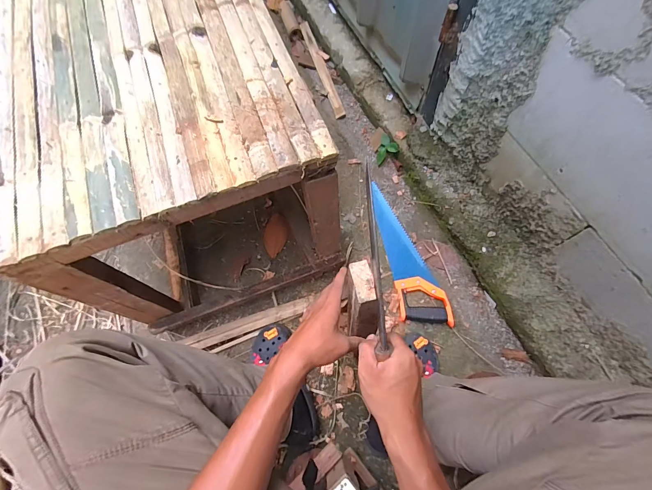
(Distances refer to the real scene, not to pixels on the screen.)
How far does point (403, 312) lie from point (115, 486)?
611 millimetres

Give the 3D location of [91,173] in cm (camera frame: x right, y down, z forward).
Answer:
(-32.4, -9.9, 44.5)

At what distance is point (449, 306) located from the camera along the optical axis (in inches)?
30.34

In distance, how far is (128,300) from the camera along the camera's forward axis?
582 mm

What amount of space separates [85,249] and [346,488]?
0.502 m

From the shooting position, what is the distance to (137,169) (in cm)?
44.7

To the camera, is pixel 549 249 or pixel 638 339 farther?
pixel 549 249

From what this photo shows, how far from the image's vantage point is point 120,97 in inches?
19.77

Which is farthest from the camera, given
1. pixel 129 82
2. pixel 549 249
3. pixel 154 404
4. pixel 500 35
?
pixel 549 249

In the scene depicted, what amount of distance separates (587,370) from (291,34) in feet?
4.404

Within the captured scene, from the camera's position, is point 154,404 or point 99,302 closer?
point 154,404

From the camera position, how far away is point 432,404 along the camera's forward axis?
1.734 feet

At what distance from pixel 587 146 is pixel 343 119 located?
0.689 meters

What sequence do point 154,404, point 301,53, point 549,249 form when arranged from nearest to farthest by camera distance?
point 154,404 → point 549,249 → point 301,53

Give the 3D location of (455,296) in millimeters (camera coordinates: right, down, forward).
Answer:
(324, 128, 804)

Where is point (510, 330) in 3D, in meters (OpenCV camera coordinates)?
(0.438, 0.202, 0.764)

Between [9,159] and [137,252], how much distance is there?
17.25 inches

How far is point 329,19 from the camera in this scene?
3.811ft

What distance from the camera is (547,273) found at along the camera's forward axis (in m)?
0.721

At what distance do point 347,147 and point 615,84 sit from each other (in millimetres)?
651

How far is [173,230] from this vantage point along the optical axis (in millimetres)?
828

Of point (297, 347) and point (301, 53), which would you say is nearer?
point (297, 347)

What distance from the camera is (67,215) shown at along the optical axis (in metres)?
0.415
